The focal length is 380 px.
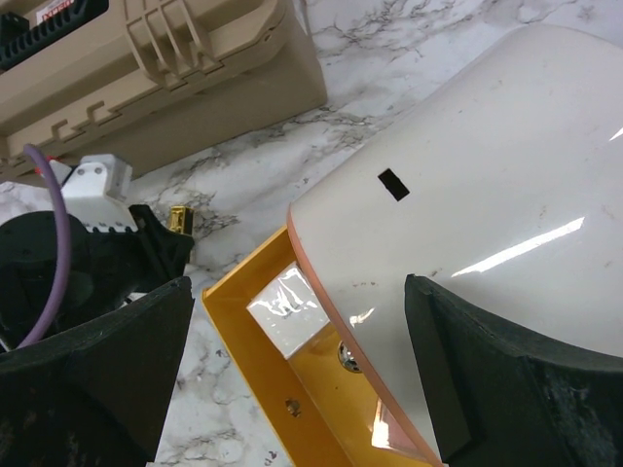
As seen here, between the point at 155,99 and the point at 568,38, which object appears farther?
the point at 155,99

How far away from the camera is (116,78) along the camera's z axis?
1.113 ft

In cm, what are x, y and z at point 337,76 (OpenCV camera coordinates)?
(2.8, -19.9, 47.4)

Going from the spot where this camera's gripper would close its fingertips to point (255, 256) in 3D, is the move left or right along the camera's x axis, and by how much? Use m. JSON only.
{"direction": "left", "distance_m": 0.039}

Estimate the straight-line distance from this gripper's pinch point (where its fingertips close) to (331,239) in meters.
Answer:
0.05

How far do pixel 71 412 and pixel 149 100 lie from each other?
0.33m

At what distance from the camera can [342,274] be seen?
0.593ft

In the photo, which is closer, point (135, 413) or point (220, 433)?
point (135, 413)

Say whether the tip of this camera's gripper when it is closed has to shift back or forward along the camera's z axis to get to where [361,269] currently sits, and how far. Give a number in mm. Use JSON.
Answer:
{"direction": "forward", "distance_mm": 29}

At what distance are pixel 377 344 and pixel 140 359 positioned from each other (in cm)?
9.8

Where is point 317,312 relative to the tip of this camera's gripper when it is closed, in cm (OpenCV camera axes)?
(0.8, 3.9, 14.2)

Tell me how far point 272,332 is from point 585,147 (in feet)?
0.77

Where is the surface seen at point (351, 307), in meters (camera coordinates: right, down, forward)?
(0.017, 0.033, 0.174)

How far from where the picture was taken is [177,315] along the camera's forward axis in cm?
13.3

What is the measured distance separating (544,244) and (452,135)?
0.07 meters

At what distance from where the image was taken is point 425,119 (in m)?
0.20

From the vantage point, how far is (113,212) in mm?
347

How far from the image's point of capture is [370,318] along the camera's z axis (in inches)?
6.68

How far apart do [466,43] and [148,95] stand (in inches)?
13.42

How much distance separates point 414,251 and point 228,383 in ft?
1.27

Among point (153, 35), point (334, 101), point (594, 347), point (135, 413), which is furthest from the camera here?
point (334, 101)

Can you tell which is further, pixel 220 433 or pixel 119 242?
pixel 220 433

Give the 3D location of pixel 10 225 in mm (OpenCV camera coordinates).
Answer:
(-218, -8, 269)

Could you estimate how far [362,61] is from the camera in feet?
1.52

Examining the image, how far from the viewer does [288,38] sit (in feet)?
1.06

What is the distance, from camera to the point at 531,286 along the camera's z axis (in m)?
0.15

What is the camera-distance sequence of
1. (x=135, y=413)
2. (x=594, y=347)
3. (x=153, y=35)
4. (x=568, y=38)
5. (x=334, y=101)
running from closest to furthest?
1. (x=135, y=413)
2. (x=594, y=347)
3. (x=568, y=38)
4. (x=153, y=35)
5. (x=334, y=101)
